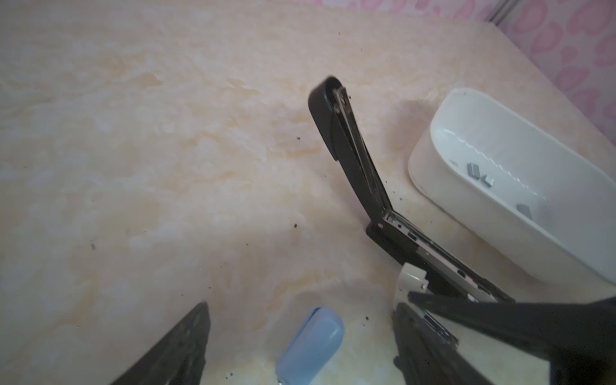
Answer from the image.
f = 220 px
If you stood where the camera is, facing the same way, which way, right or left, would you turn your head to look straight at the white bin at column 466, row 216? Right.
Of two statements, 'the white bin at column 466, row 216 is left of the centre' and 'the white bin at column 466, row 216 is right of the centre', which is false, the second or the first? The first.
